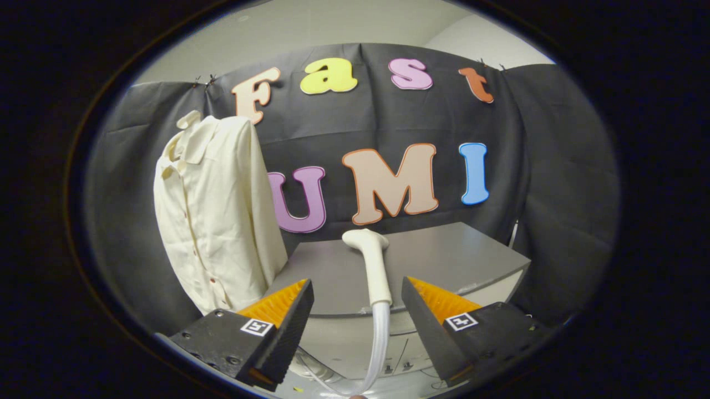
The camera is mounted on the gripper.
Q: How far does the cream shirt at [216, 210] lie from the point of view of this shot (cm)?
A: 25.5 cm from the camera.
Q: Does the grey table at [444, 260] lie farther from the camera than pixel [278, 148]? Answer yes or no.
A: no
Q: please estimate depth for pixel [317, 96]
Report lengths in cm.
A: Approximately 55.9 cm.
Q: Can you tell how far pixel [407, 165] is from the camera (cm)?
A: I'd say 61.9 cm.
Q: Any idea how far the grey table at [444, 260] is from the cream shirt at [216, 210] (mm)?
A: roughly 472 mm
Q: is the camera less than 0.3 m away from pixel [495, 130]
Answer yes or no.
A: no
